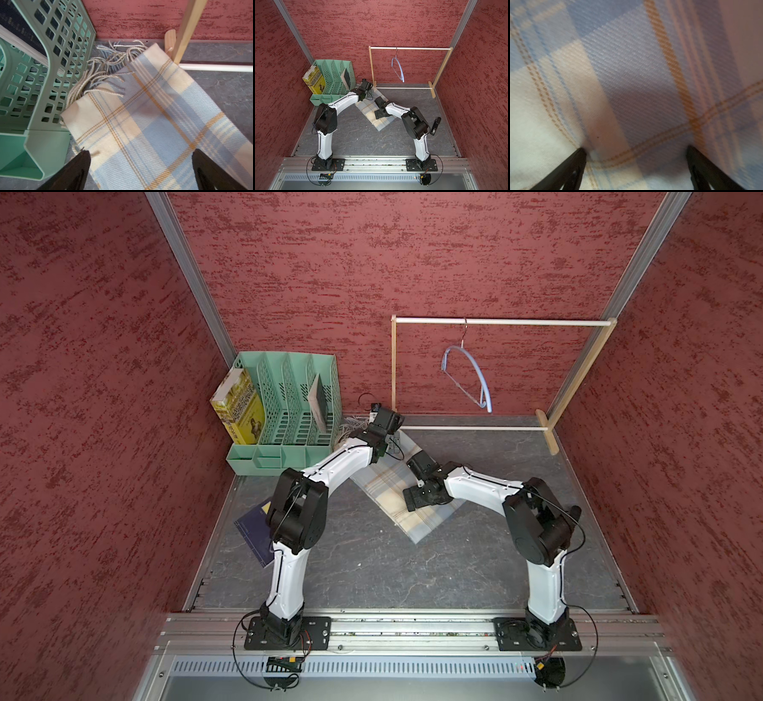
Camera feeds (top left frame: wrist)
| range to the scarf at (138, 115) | 22.4 cm |
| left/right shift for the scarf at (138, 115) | Left 0.5 cm |
